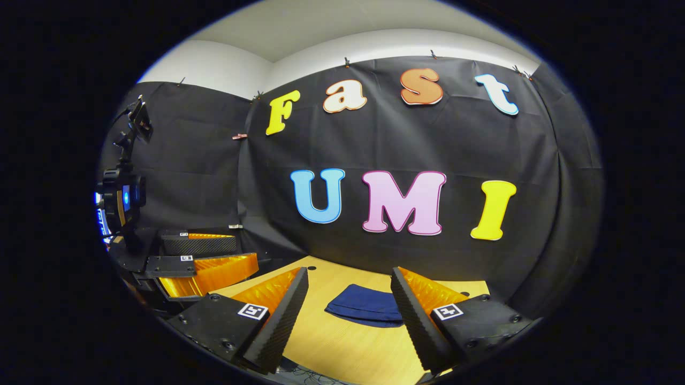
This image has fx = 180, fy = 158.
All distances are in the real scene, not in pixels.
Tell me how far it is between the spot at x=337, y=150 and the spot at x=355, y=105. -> 11.8in
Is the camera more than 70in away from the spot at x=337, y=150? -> No
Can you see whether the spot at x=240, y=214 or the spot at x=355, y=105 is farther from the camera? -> The spot at x=240, y=214
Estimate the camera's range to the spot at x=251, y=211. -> 42.7in
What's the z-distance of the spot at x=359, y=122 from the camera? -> 30.9in
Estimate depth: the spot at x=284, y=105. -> 39.8in
